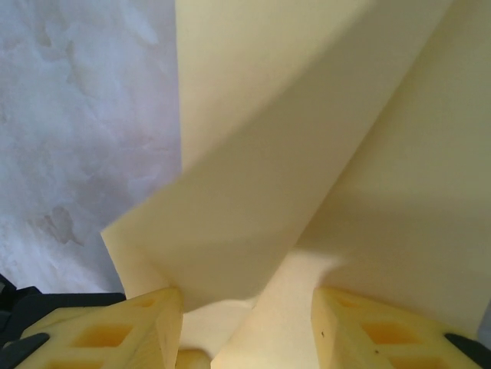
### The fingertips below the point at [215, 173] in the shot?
Yes.

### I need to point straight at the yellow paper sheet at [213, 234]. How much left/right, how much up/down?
Left 10 millimetres, up 19 millimetres.

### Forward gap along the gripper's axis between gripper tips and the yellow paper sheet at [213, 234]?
About 9 millimetres.

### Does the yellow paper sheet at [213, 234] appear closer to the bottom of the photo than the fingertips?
No.

